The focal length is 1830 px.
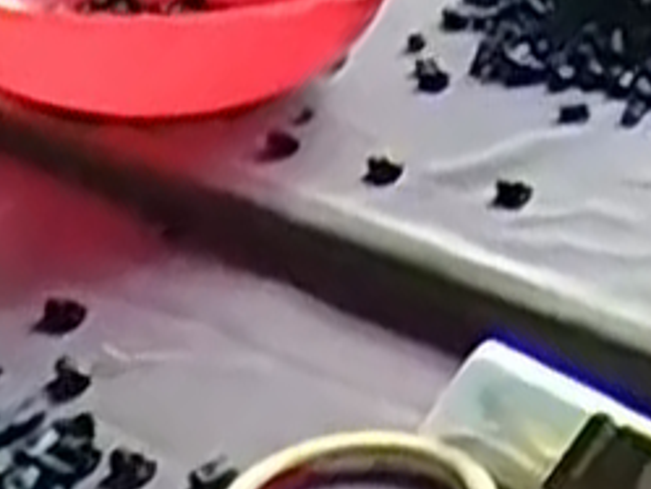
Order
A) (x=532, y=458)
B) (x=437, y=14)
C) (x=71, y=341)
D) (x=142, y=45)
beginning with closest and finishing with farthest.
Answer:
(x=532, y=458)
(x=71, y=341)
(x=142, y=45)
(x=437, y=14)

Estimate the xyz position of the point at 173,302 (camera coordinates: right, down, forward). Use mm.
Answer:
(-61, 23, 752)

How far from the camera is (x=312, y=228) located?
0.768 metres

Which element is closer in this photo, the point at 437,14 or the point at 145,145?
the point at 145,145

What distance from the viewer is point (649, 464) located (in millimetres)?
595

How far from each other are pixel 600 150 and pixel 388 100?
0.368 ft

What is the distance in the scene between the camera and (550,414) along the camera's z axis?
0.633 meters

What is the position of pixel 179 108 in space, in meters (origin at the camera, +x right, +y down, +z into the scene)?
(-0.065, -0.061, 0.836)

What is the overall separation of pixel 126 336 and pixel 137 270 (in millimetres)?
51

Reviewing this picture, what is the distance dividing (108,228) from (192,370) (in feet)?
0.382

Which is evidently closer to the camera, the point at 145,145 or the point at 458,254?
the point at 458,254

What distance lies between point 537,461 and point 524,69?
357 millimetres

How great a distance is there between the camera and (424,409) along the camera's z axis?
0.676 m

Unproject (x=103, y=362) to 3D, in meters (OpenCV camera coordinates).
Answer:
(-0.083, 0.044, 0.702)

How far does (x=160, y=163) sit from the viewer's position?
0.833 metres

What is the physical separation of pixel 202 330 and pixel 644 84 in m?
0.296

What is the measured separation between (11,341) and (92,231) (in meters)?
0.092

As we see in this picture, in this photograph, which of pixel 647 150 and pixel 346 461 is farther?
pixel 647 150

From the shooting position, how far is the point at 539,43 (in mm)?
949

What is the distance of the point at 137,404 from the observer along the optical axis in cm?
68.0

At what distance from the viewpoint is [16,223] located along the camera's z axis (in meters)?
0.816

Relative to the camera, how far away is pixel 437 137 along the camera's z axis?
2.782 ft

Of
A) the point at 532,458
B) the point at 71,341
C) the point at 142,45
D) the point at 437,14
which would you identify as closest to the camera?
the point at 532,458
